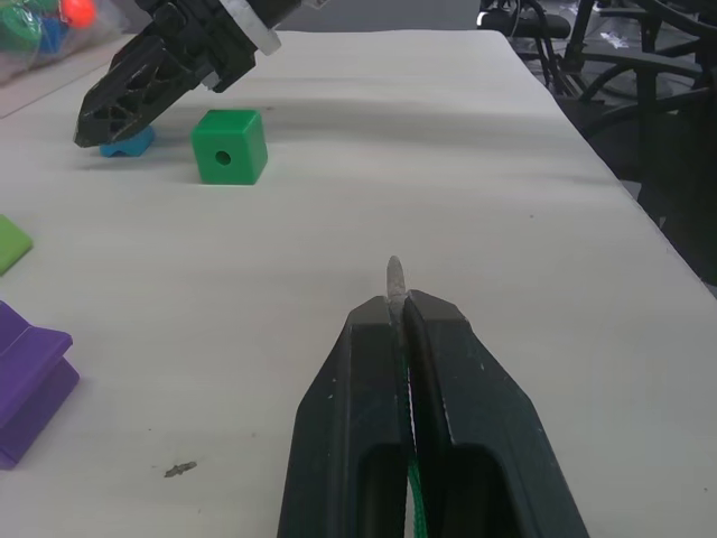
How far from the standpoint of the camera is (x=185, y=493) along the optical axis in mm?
106

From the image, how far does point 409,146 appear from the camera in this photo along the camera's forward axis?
260 millimetres

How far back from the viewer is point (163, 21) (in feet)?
0.685

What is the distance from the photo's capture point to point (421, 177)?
22.9 cm

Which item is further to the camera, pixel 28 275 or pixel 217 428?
pixel 28 275

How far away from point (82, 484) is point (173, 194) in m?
0.146

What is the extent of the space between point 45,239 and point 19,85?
27.4cm

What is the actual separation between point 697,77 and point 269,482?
102.3cm

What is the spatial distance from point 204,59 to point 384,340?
20.8cm

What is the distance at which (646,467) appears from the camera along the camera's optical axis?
0.109m

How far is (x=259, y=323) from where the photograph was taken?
150 millimetres

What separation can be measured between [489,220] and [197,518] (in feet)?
0.517

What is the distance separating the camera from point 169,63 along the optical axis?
220mm

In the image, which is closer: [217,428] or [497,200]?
[217,428]

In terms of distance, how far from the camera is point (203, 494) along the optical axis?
0.347 ft

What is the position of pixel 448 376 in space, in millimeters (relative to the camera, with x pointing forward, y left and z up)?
(67, -14, -16)

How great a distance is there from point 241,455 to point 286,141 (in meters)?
0.199

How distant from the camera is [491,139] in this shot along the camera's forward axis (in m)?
0.268

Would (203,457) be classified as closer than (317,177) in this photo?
Yes

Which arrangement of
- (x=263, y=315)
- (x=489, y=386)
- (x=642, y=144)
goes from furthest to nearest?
(x=642, y=144), (x=263, y=315), (x=489, y=386)

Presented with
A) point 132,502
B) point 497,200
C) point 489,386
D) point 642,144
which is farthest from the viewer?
point 642,144

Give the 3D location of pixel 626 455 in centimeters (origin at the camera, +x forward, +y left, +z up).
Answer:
(11.2, -6.9, -4.8)

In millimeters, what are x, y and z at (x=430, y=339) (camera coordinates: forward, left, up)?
(74, -12, -12)
